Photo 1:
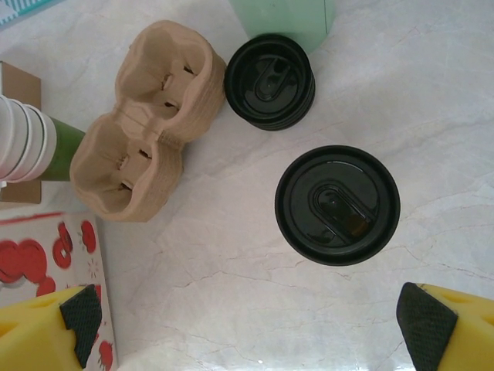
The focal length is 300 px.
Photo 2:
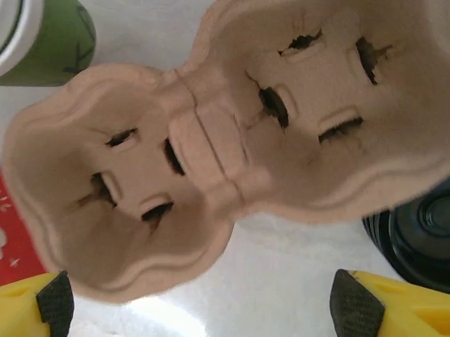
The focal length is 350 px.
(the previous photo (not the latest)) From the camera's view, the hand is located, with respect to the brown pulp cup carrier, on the right.
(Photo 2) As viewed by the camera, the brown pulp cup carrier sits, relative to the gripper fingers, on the right.
